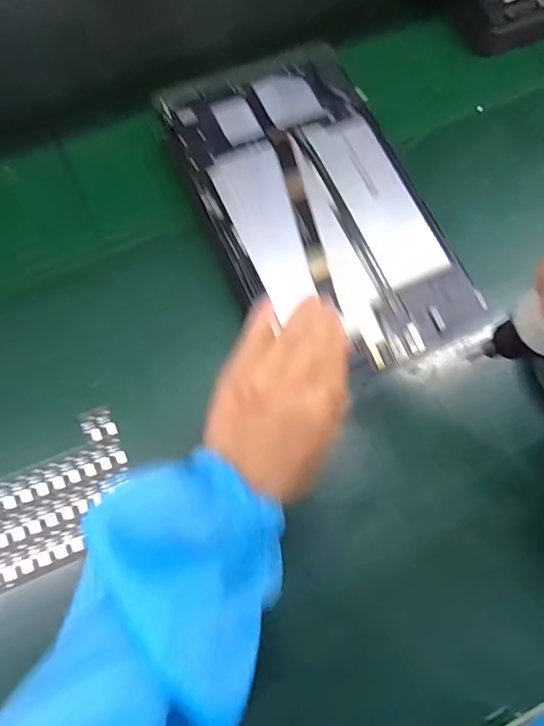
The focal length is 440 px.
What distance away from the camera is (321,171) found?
12.54 inches

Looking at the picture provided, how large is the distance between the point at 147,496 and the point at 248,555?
5.9 cm

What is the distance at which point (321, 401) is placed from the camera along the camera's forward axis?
226 mm

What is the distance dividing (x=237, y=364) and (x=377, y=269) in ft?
0.42

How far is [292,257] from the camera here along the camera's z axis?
305 mm

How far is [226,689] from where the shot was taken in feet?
0.70

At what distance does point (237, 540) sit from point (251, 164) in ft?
0.84

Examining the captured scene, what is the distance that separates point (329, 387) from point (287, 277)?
0.327 ft

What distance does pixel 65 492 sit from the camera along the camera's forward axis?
0.905ft

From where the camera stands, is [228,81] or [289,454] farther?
[228,81]

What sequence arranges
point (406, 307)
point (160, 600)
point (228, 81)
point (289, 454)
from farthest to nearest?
1. point (228, 81)
2. point (406, 307)
3. point (289, 454)
4. point (160, 600)

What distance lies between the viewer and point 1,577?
0.851ft

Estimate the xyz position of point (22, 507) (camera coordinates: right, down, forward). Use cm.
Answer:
(-15.6, 9.1, 27.3)

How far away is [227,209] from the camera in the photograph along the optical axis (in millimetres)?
309

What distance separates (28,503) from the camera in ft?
0.90

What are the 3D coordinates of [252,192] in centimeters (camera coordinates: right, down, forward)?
(-1.4, -12.3, 31.5)

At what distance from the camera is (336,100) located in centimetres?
33.5

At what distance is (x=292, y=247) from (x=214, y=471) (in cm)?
16.3

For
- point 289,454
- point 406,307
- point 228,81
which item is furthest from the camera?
point 228,81

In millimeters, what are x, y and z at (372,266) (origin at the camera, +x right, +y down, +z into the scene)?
(70, -67, 304)

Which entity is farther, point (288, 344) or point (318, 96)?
point (318, 96)

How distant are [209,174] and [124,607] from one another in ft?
0.90

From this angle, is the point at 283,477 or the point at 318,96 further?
the point at 318,96
